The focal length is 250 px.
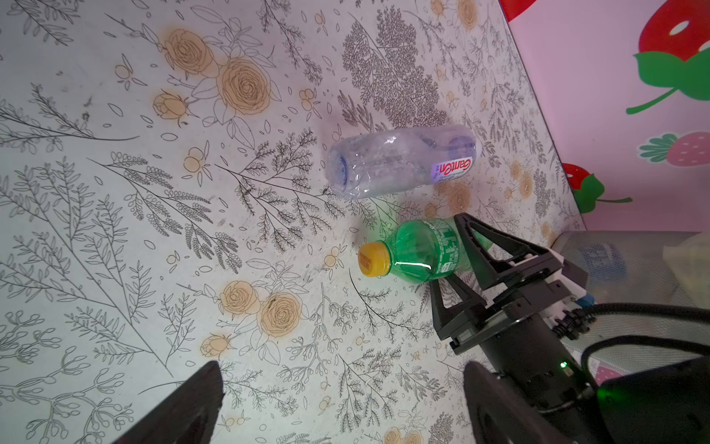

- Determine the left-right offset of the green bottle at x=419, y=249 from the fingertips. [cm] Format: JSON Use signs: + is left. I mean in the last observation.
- {"left_cm": -7.2}
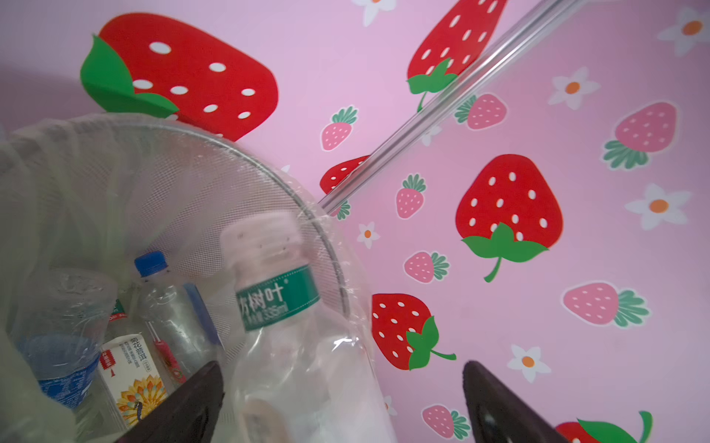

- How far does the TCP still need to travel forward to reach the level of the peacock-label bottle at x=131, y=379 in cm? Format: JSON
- {"estimate_cm": 11.8}
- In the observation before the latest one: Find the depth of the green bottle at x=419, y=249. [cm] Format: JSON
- {"estimate_cm": 23.1}
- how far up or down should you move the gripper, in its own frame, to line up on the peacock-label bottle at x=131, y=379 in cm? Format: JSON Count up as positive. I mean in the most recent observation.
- {"up_cm": -16.9}
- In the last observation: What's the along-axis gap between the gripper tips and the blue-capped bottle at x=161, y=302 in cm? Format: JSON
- {"estimate_cm": 18.9}
